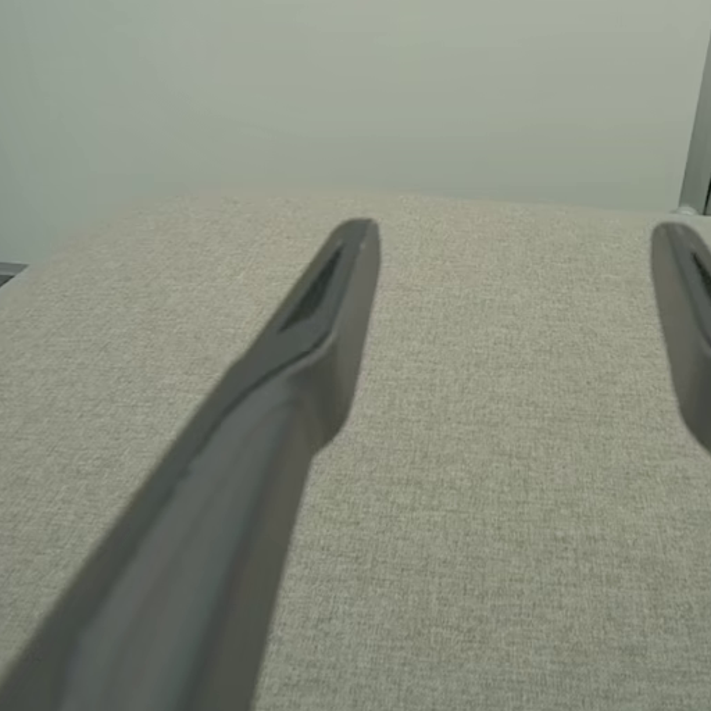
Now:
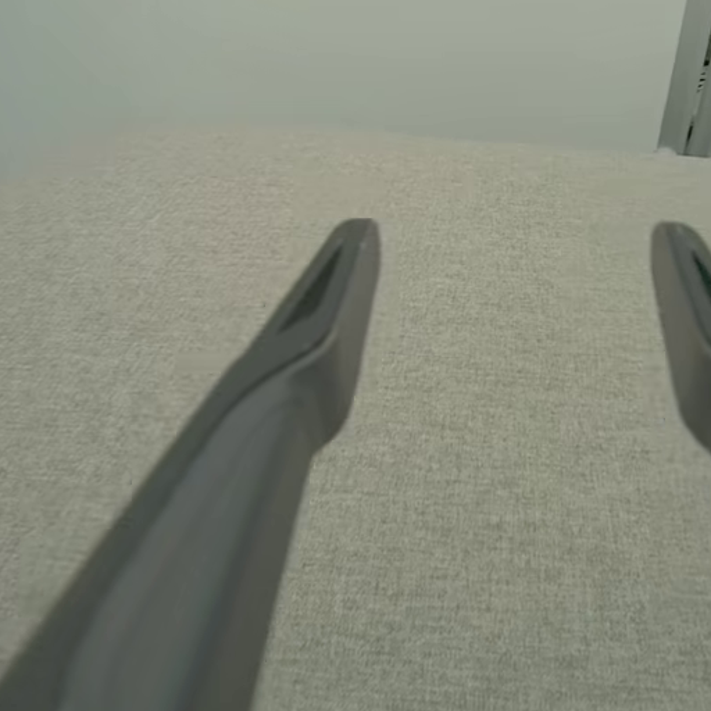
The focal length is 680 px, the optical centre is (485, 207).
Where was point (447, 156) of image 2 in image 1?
[493, 218]
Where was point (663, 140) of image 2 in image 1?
[683, 200]
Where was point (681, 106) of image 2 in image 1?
[700, 167]
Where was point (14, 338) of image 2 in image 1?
[132, 380]
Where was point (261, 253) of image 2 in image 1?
hidden
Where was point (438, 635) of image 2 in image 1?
[519, 627]
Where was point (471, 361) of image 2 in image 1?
[530, 400]
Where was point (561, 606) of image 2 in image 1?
[621, 605]
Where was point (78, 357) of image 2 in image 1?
[190, 396]
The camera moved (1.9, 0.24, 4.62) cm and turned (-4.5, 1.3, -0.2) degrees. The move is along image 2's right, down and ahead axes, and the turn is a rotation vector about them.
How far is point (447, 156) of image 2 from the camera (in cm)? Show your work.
Same point in image 1: (493, 218)
Lens distortion: small
Without the rotation = (493, 218) rotated by (4.5, -1.3, 0.2) degrees = (478, 165)
Parallax in x = 478 - 447 = 31 px
Pixels from centre = 478 - 485 = -7 px
Depth = (focal length × move right - pixels from centre × move ahead) / parallax = (680 × 1.9 - (-7) × 4.62) / 31 = (1292 - (-32.34)) / 31 = 1324.34 / 31 = 42.7 cm
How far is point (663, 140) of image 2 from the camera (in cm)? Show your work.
Same point in image 1: (683, 200)
Lens distortion: small
Without the rotation = (683, 200) rotated by (4.5, -1.3, 0.2) degrees = (667, 147)
Parallax in y = 147 - 140 = 7 px, too small to triangulate
Depth ≈ 77.7 cm
